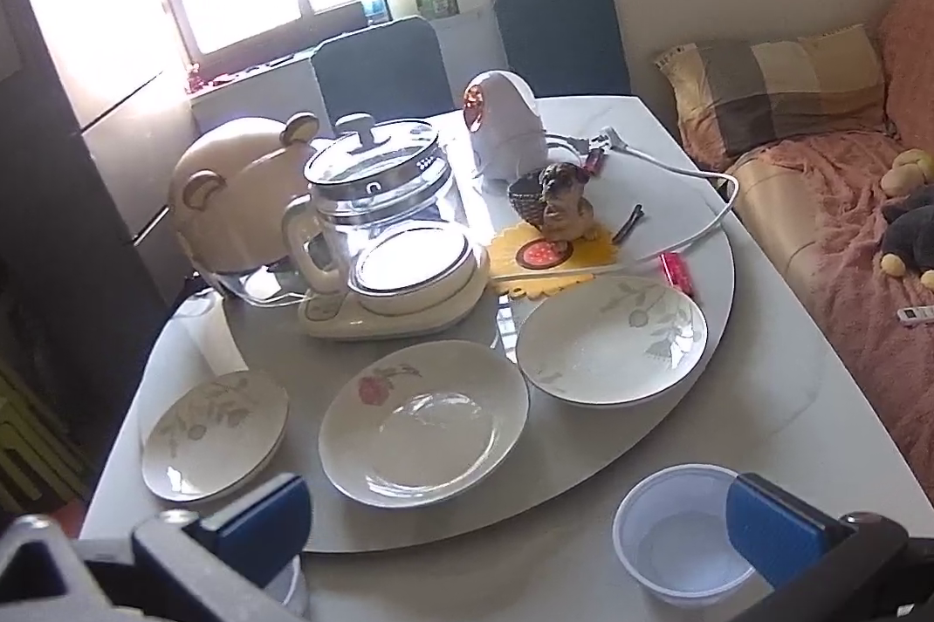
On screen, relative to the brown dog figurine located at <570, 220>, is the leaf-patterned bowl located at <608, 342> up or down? down
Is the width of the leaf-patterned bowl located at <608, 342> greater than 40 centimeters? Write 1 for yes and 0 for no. 0
